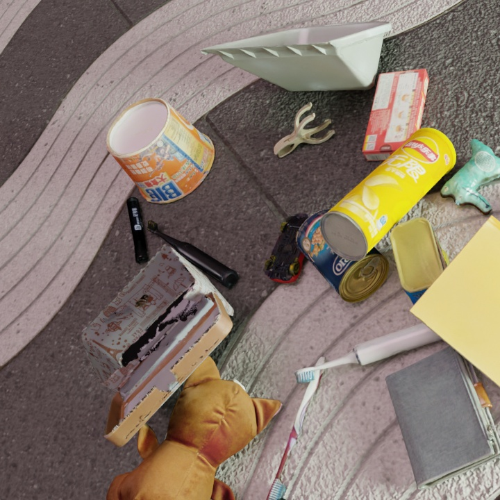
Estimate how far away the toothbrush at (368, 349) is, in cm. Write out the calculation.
Edge pixels: (296, 376), (433, 331)
Actual size across the line of sight: about 17.2 cm
Size in the image = sqrt((433 - 296)^2 + (376 - 331)^2) = 144 px
Focal length: about 640 px
Distance = focal length * actual size / size in the image = 640 * 17.2 / 144 = 76.4 cm
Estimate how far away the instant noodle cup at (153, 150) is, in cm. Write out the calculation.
Edge pixels: (129, 106), (193, 191)
Actual size across the line of sight: about 17.4 cm
Size in the image = sqrt((193 - 129)^2 + (191 - 106)^2) = 106 px
Distance = focal length * actual size / size in the image = 640 * 17.4 / 106 = 105.1 cm
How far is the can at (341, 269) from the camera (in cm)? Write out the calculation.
Edge pixels: (305, 220), (376, 290)
Actual size across the line of sight: about 13.0 cm
Size in the image = sqrt((376 - 305)^2 + (290 - 220)^2) = 100 px
Distance = focal length * actual size / size in the image = 640 * 13.0 / 100 = 83.2 cm
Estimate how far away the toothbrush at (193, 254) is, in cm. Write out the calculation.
Edge pixels: (147, 224), (236, 283)
Actual size across the line of sight: about 16.2 cm
Size in the image = sqrt((236 - 147)^2 + (283 - 224)^2) = 107 px
Distance = focal length * actual size / size in the image = 640 * 16.2 / 107 = 96.9 cm
